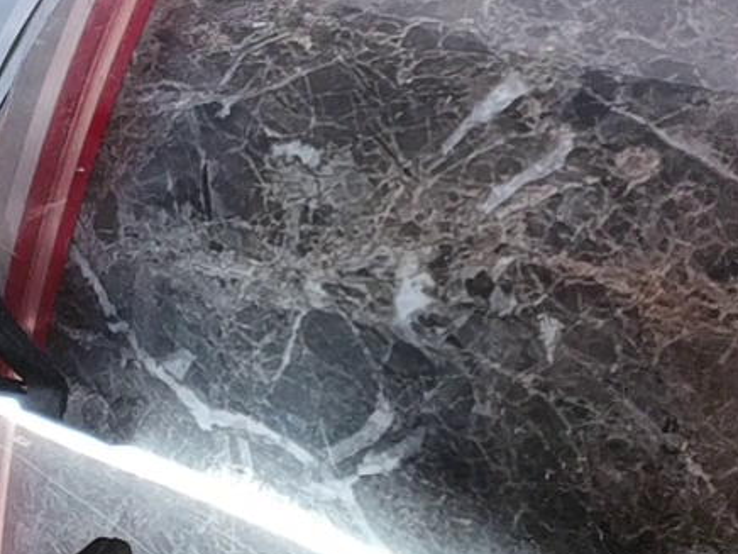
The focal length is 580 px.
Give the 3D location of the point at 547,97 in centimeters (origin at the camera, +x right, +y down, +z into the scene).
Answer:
(3.6, -3.6, 11.0)

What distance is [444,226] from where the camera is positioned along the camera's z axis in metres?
0.120

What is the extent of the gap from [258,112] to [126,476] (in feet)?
0.395

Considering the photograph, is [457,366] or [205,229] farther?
[205,229]

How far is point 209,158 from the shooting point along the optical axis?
15.7cm

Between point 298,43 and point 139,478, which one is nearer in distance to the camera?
point 298,43

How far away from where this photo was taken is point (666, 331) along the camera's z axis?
0.096 meters

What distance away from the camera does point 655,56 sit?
0.098m

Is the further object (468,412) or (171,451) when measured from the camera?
(171,451)

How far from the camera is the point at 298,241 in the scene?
0.138m

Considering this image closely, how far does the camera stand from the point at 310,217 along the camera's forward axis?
0.137 metres

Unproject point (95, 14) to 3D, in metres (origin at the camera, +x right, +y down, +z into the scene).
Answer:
(-0.092, -0.089, 0.167)

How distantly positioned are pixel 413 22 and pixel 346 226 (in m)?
0.050

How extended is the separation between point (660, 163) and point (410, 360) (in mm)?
64

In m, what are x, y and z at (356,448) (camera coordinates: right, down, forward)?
(-0.003, 0.038, 0.127)

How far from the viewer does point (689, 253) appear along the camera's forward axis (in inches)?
3.72

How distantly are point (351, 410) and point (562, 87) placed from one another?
0.083m

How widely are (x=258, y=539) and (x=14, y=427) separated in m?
0.137

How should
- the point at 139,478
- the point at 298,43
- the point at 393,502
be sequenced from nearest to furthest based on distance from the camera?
the point at 393,502 → the point at 298,43 → the point at 139,478

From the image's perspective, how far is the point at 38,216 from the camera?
18.0 cm

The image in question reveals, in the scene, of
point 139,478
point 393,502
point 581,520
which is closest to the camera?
point 581,520

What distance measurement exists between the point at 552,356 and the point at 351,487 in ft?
0.180

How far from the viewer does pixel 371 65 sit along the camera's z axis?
13.1 centimetres
